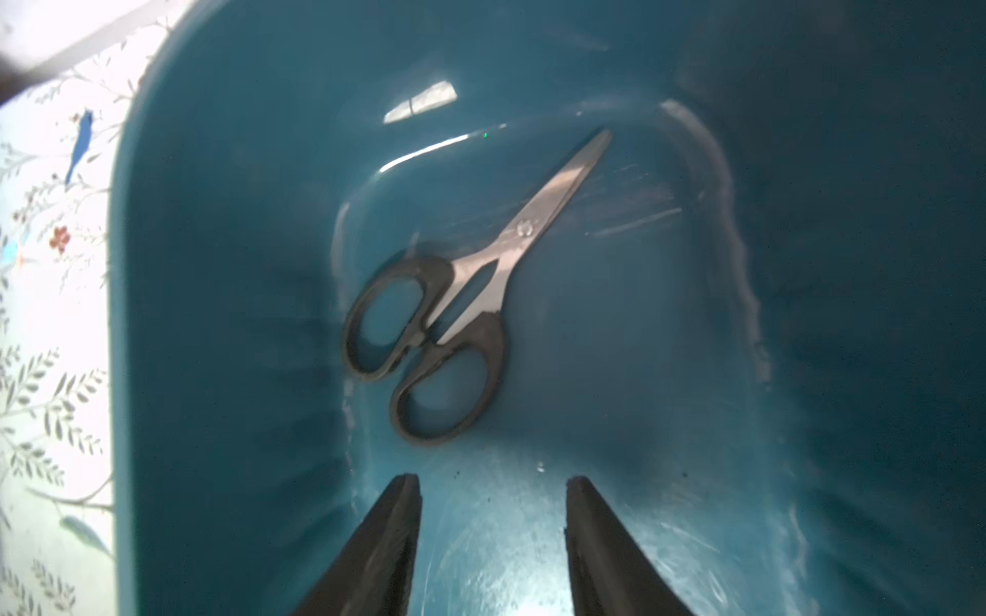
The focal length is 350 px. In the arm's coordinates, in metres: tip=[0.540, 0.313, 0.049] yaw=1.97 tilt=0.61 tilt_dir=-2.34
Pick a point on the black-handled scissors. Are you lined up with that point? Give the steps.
Black-handled scissors: at (443, 276)
Going straight down, the gripper lands at: (510, 464)
Gap right in the picture ≈ -0.025 m
Gap up in the picture ≈ 0.062 m
Picture right, in the arm's axes = (cos(yaw), sin(yaw)) = (cos(1.97), sin(1.97)) = (-0.389, 0.921)
Picture up, in the arm's axes = (-sin(yaw), cos(yaw)) = (-0.921, -0.389)
Move = gap right · picture right + gap up · picture up = -0.025 · (-0.389, 0.921) + 0.062 · (-0.921, -0.389) = (-0.047, -0.047) m
Target = tip + move = (0.540, 0.313) + (-0.047, -0.047) = (0.493, 0.266) m
Distance to move = √((-0.047)² + (-0.047)²) = 0.066 m
Lined up (within 0.02 m)? 0.066 ≥ 0.02, so no
